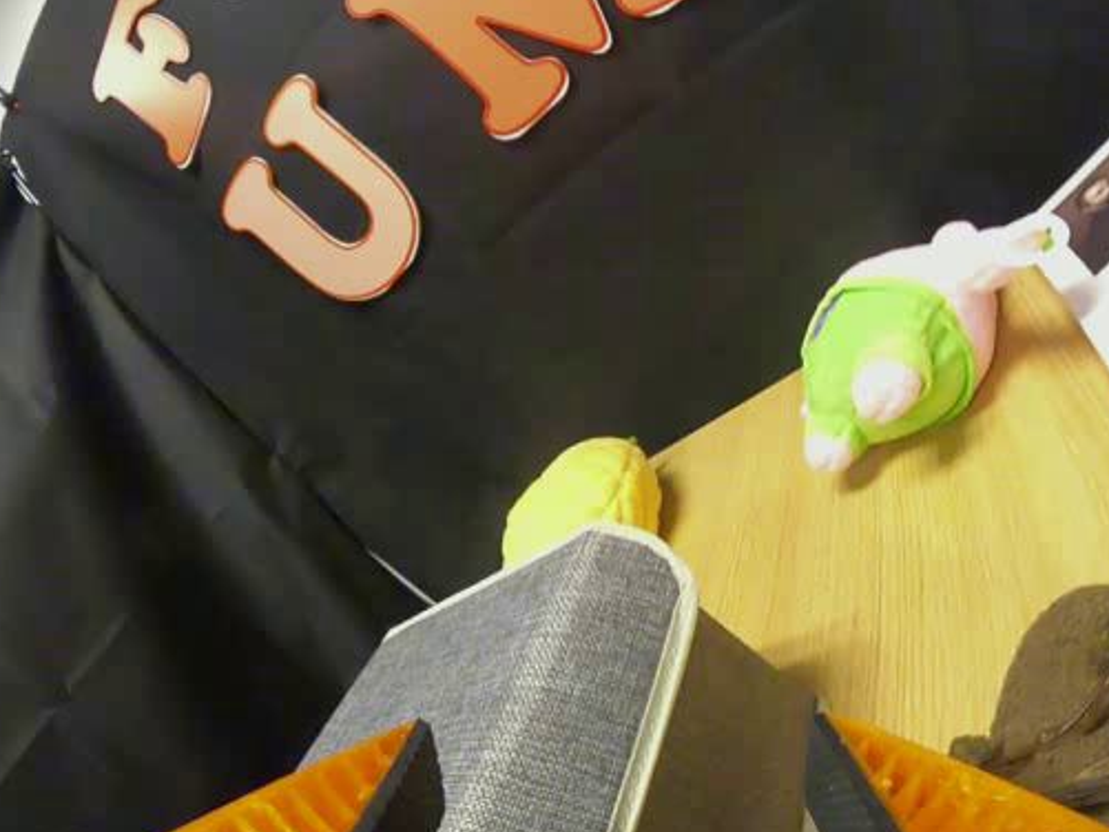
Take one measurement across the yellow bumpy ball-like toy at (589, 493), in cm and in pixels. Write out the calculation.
Actual span ≈ 13.0 cm
Edges: (509, 512), (656, 479)
Span in the image = √((656 - 509)² + (512 - 479)²) = 151 px
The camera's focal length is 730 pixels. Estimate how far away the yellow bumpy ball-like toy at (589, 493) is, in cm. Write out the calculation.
Distance from the camera = focal length × actual span / span in the image = 730 × 13.0 / 151 = 62.8 cm
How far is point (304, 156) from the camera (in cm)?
78.1
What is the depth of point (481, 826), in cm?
16.9
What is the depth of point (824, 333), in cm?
42.7
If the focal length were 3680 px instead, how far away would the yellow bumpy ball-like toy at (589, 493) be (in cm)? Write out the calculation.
Distance from the camera = focal length × actual span / span in the image = 3680 × 13.0 / 151 = 316.8 cm
